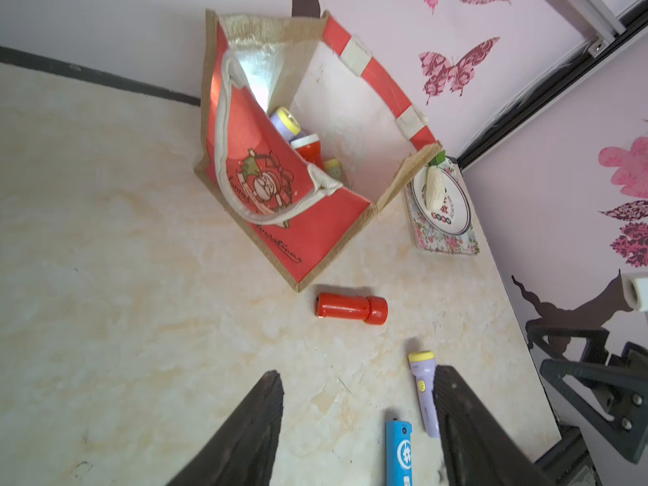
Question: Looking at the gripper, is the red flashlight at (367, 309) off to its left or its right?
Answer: I'd say right.

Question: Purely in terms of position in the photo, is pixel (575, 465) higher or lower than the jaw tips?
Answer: Pixel (575, 465) is lower in the photo.

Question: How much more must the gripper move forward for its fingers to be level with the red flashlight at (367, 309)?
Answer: Around 0.289 m forward.

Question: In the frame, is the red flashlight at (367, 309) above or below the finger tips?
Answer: The red flashlight at (367, 309) appears above the finger tips in the frame.

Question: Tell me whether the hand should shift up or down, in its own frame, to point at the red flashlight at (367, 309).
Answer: You'd move down.

